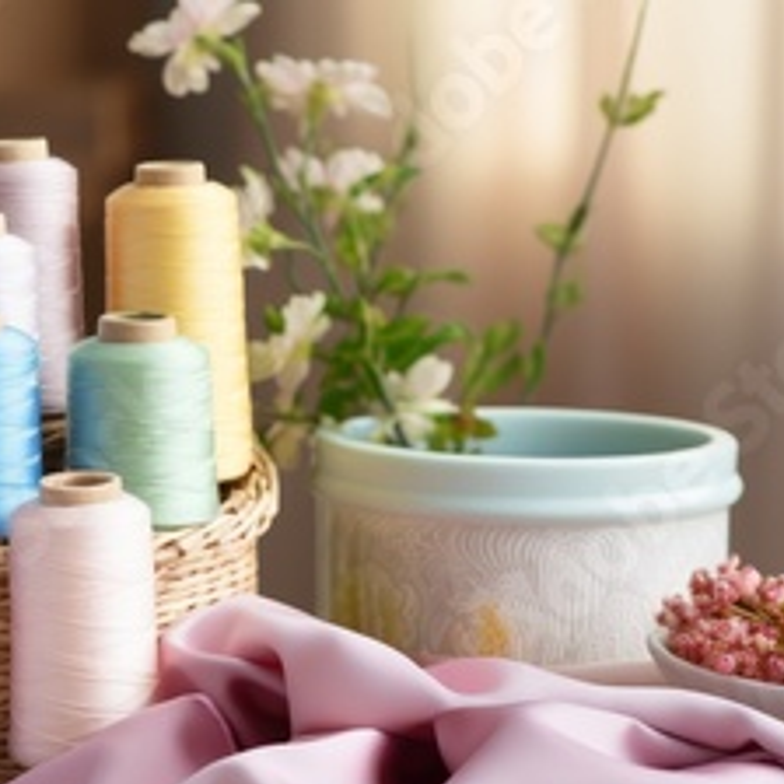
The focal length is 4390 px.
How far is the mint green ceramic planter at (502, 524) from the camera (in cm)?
138.6
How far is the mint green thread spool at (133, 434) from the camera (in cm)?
133.8
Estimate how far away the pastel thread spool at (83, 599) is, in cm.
130.3
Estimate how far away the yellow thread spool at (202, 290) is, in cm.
138.3
